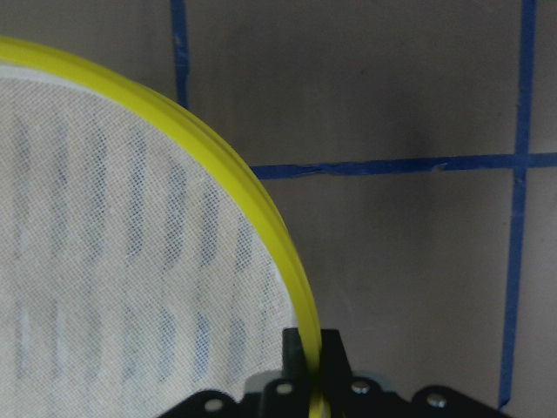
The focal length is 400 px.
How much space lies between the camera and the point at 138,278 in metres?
0.174

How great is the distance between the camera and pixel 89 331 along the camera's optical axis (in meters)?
0.180

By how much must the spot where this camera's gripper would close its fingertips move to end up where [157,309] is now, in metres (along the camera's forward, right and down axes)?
(0.015, -0.065, -0.014)

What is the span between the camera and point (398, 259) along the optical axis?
300 mm

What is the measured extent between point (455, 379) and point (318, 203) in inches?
6.96

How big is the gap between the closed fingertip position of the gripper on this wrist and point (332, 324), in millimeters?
154

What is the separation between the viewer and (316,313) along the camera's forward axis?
0.142 m

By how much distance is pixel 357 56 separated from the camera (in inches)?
10.89

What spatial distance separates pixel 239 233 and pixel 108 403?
102 millimetres

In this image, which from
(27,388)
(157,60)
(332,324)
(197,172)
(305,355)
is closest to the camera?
(305,355)

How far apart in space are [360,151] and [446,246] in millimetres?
95

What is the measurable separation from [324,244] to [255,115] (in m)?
0.105

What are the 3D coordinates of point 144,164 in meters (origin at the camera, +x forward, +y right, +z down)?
(0.165, -0.056, -0.018)

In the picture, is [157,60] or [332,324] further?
[332,324]

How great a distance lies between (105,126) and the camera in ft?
0.527

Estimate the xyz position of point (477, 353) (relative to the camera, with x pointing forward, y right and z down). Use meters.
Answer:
(0.312, 0.152, 0.111)

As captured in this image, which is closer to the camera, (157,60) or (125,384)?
(125,384)

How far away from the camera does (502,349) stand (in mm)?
312

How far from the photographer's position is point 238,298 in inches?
6.62

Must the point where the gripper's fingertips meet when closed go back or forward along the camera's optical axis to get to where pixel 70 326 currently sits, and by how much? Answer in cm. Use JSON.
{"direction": "forward", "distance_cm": 2.0}

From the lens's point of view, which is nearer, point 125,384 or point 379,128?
point 125,384

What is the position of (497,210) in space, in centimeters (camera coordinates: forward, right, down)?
(29.4, 15.8, 0.1)

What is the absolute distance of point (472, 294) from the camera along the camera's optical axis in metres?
0.305

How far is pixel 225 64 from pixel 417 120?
5.45 inches

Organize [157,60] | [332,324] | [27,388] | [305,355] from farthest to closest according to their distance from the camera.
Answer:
[332,324] > [157,60] > [27,388] > [305,355]

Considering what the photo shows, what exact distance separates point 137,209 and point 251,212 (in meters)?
0.067

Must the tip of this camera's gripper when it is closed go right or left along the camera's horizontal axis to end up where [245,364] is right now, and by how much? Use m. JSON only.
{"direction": "left", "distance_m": 0.026}
